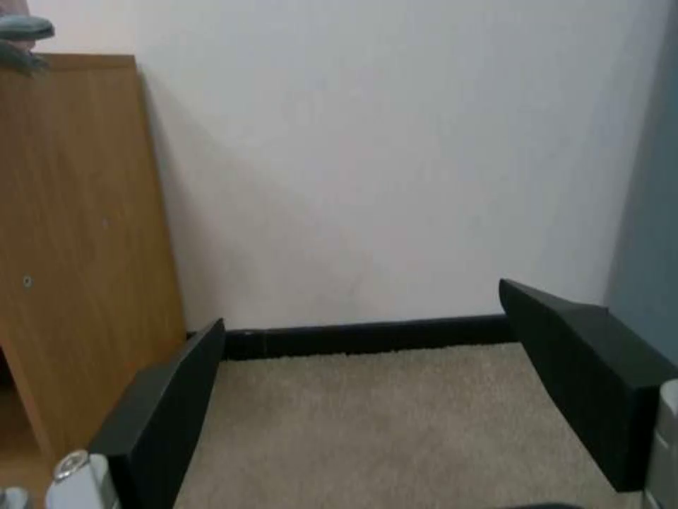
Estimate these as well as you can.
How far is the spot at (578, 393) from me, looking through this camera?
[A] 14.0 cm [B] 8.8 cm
B
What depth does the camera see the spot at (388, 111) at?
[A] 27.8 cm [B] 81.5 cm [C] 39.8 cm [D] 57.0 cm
D
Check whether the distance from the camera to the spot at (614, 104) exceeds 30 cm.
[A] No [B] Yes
B
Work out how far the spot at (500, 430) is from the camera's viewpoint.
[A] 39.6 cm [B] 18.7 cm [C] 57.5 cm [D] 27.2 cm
C
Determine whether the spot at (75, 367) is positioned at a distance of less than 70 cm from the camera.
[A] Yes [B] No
A
